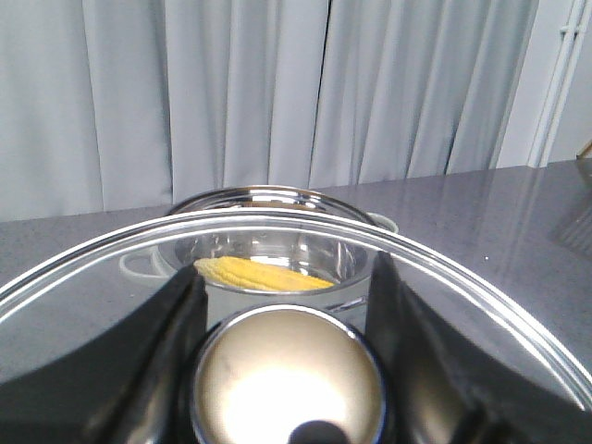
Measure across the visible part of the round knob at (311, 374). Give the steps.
Actual span ~ 3.9 cm
Endpoints: (194, 374), (381, 374)
Span in pixels = 381 - 194 = 187 px
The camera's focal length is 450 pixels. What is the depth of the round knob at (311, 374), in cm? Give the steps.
Depth = focal length * actual span / span in pixels = 450 * 3.9 / 187 = 9.4 cm
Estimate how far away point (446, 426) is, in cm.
7.5
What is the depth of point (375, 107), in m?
0.939
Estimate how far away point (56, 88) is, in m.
0.675
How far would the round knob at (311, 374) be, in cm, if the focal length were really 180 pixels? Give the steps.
Depth = focal length * actual span / span in pixels = 180 * 3.9 / 187 = 3.8 cm
